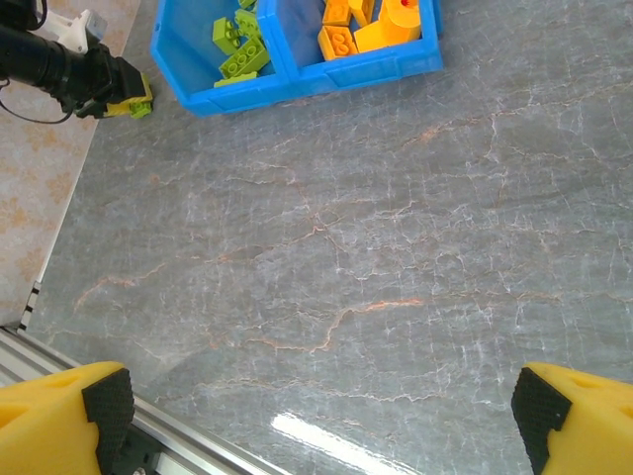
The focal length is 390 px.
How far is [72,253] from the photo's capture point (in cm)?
58.3

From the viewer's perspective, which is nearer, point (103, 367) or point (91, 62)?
point (103, 367)

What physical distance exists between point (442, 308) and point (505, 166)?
0.467 feet

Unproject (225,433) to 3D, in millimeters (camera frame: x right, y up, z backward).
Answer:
(-102, -213, -411)

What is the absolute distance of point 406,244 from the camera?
0.38m

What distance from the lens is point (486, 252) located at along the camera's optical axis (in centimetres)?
34.4

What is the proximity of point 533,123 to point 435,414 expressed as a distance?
0.28 meters

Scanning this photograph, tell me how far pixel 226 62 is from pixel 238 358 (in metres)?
0.37

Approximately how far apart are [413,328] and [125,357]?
0.37 m

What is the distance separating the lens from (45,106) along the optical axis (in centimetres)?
63.4

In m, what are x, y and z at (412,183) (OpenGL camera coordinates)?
(0.092, 0.051, -0.387)

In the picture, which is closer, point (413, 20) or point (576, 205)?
point (576, 205)

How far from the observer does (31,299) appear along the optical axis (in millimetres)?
629

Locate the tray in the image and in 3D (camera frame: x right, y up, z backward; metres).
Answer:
[297,85], at (-0.025, 0.160, -0.416)

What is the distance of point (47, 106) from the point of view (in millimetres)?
638

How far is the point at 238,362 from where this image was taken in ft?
1.39

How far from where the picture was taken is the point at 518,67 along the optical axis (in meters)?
0.37

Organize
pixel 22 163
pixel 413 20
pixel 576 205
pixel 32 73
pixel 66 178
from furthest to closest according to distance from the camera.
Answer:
pixel 66 178 > pixel 22 163 > pixel 32 73 > pixel 413 20 > pixel 576 205
